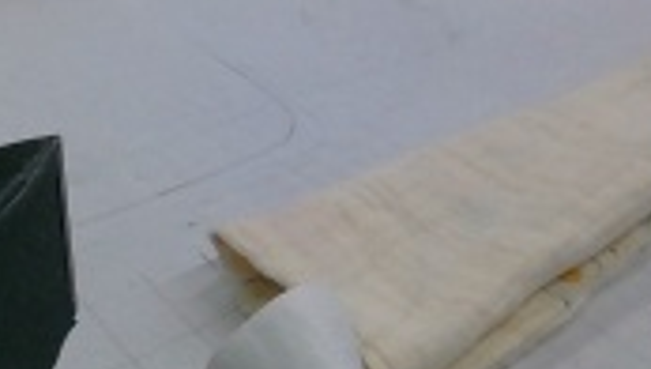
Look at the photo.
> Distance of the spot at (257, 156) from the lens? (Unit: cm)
Around 29.9 centimeters.
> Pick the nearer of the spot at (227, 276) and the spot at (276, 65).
The spot at (227, 276).
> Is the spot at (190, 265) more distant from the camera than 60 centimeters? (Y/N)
N.
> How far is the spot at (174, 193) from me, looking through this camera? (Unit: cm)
Around 27.3 centimeters.
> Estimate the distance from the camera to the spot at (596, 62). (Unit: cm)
Around 41.2 centimeters.
